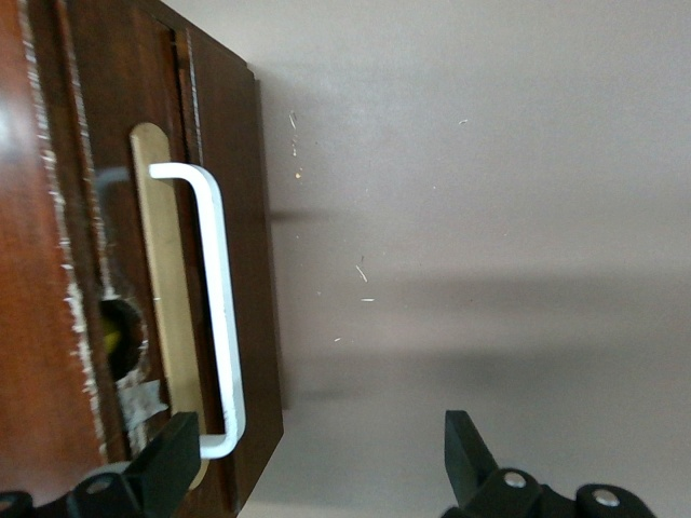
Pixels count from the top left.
**Looking at this wrist-camera photo, should the end effector go up or down to be pointed right at the handle located at (217,447)?**
down

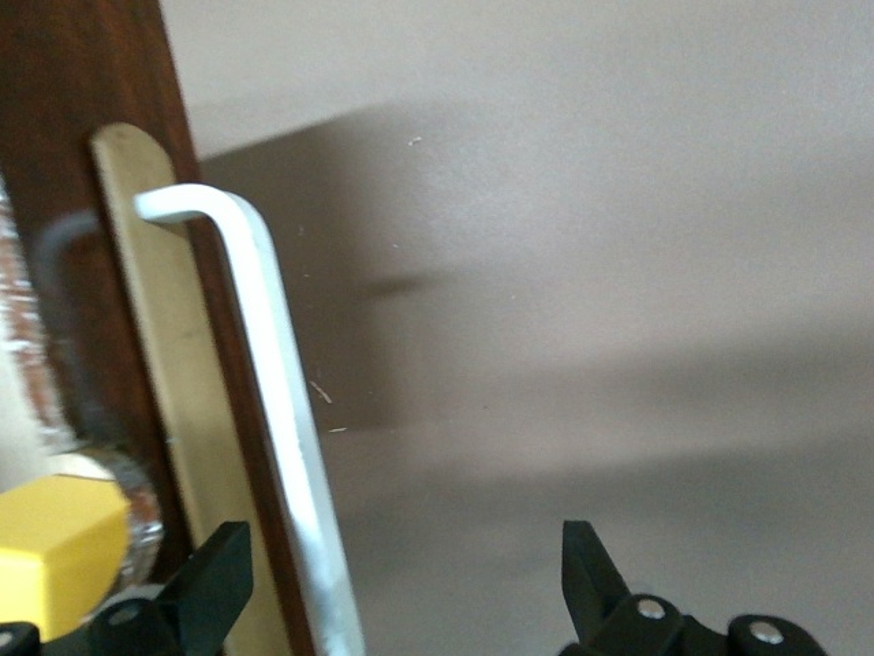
**Looking at this wrist-camera photo, should the end effector go up or down to be pointed right at the yellow block located at (62,522)?**
up

